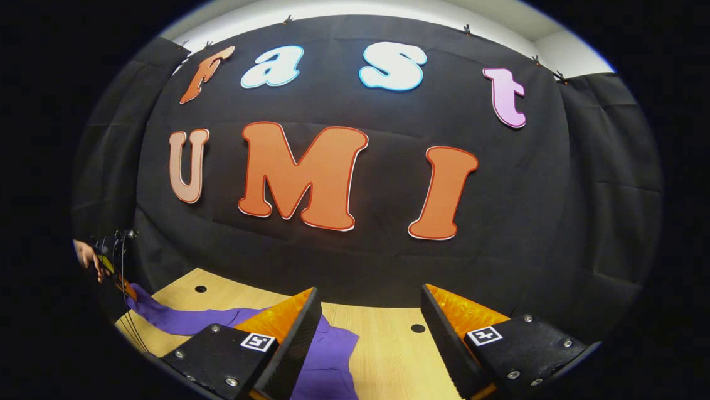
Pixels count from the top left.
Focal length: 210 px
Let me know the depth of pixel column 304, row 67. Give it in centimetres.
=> 45.1 cm or so.
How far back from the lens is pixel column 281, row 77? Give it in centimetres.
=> I'd estimate 46.1 cm.
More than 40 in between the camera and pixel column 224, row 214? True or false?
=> false
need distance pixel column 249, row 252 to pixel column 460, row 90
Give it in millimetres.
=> 863 mm
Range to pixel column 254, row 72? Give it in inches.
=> About 18.3 in from the camera.
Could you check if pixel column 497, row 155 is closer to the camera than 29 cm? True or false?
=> false
